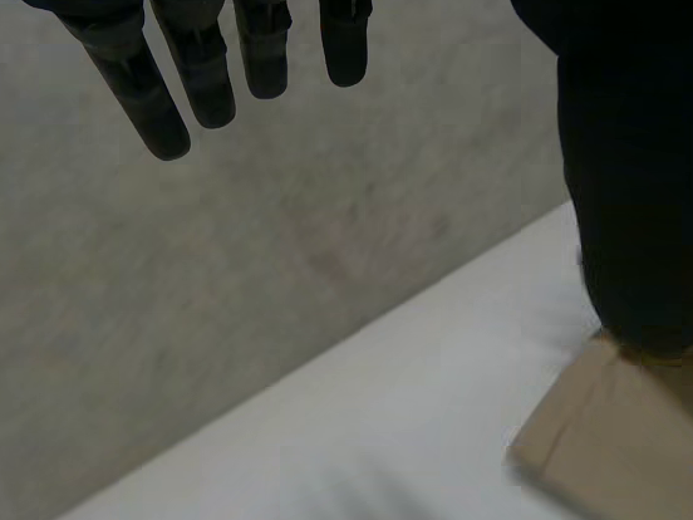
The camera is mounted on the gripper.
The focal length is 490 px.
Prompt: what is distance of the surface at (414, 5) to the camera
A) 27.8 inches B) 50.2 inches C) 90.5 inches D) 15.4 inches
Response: A) 27.8 inches

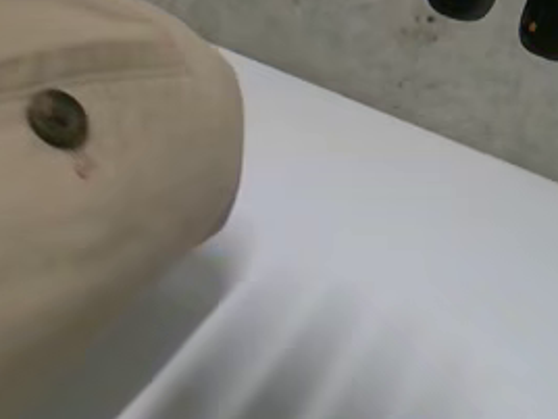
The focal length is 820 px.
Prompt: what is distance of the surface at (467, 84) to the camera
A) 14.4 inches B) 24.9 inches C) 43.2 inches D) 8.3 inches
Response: B) 24.9 inches

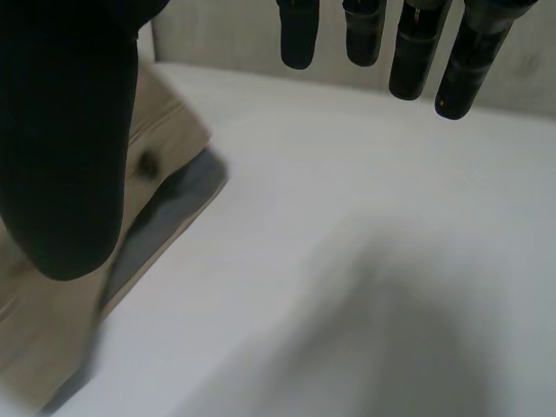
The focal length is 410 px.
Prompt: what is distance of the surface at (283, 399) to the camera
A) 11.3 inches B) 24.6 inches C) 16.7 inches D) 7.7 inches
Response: A) 11.3 inches

